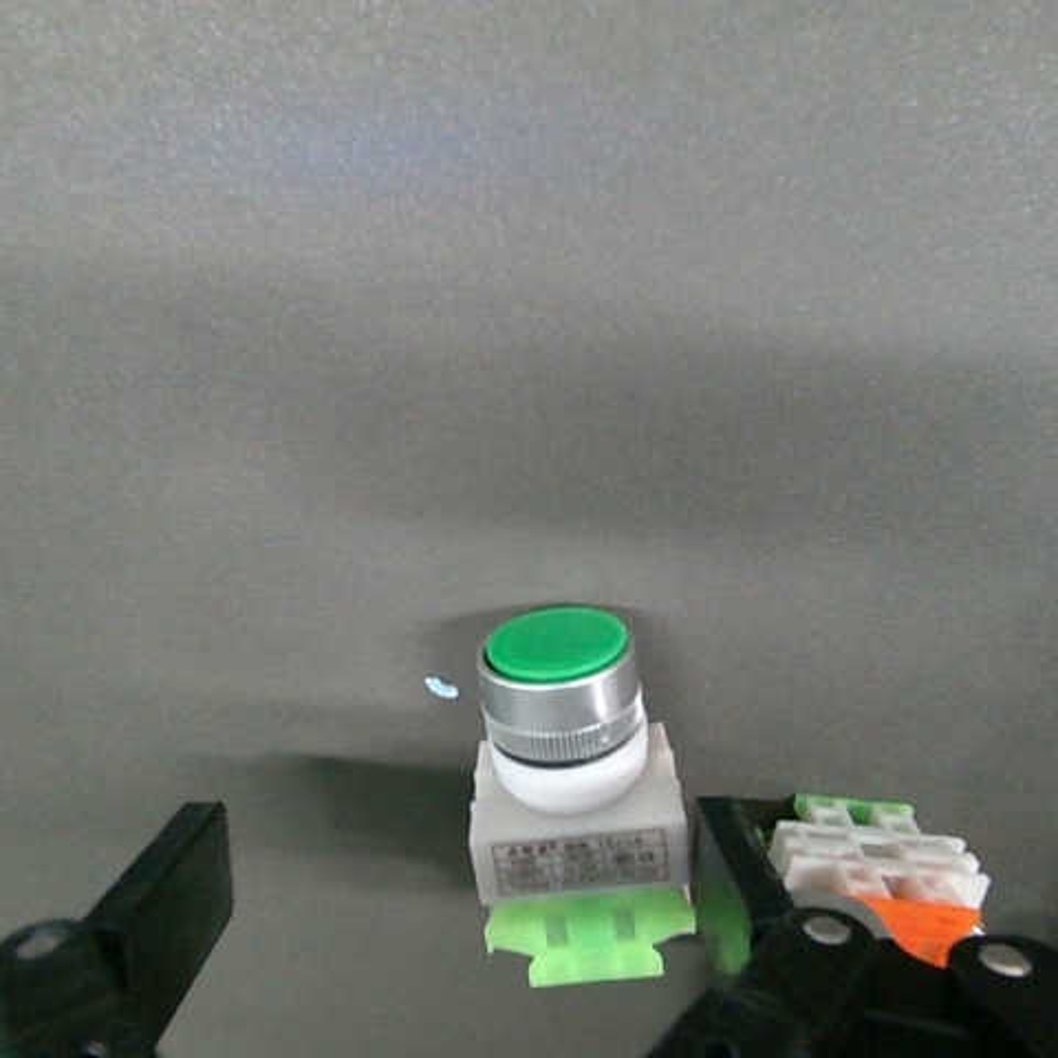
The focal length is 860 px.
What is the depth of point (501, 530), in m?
0.15
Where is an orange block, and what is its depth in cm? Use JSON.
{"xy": [924, 926], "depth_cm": 14.5}
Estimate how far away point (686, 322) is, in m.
0.14
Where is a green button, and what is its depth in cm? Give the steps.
Position in the image: (558, 644)
Endpoints: (488, 644), (627, 644)
Size in pixels = 627 − 488 = 139 px
Physical size ≈ 2.3 cm
Distance = focal length × physical size / size in pixels = 860 × 2.3 / 139 = 14.2 cm
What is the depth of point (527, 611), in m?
0.16
